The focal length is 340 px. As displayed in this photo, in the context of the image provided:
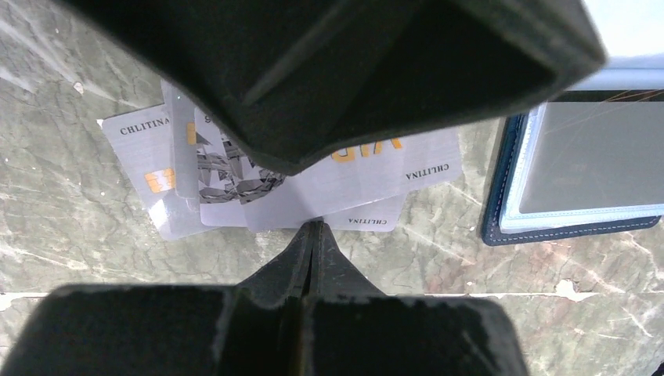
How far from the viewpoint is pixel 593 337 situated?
0.744 ft

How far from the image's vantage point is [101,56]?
11.0 cm

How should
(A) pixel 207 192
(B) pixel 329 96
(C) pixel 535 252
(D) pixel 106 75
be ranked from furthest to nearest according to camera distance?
(C) pixel 535 252 → (A) pixel 207 192 → (D) pixel 106 75 → (B) pixel 329 96

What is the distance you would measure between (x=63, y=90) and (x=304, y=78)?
0.10m

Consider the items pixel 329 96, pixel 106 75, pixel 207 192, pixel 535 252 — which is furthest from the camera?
pixel 535 252

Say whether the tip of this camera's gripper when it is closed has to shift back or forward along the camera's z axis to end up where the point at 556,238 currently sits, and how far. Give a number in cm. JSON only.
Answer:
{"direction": "forward", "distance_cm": 2.2}

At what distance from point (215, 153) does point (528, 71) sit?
0.11m

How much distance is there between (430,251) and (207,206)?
108mm

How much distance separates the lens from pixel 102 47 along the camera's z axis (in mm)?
109

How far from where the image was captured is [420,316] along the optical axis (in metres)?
0.03

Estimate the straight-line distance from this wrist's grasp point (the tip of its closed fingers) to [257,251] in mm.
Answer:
29

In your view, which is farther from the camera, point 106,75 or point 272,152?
point 106,75

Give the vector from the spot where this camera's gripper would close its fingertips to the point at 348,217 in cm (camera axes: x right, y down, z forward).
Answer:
(1.4, -0.6, -0.2)

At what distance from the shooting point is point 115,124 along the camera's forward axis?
0.12m

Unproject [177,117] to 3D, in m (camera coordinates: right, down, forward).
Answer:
(-0.055, -0.026, 0.120)

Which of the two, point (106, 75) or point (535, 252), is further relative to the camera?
point (535, 252)

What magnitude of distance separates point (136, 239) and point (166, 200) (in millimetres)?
24

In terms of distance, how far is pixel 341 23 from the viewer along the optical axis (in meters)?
0.05

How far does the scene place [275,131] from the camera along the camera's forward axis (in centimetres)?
7.5

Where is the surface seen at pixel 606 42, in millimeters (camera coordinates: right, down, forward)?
(104, -56, 126)

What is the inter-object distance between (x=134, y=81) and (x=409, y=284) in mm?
152

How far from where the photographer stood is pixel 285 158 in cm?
8.4

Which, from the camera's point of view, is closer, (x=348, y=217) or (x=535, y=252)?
(x=348, y=217)

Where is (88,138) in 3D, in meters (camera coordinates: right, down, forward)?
(-0.087, -0.019, 0.120)

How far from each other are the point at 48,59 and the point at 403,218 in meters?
0.15

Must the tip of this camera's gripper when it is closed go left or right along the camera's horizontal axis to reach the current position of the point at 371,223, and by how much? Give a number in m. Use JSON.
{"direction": "right", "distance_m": 0.024}

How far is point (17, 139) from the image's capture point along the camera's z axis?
0.384ft
